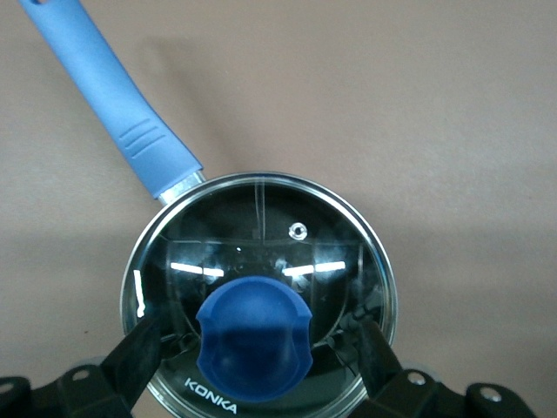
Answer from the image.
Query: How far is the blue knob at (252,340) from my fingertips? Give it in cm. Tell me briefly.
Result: The gap between the jaw tips and the blue knob at (252,340) is about 0.4 centimeters.
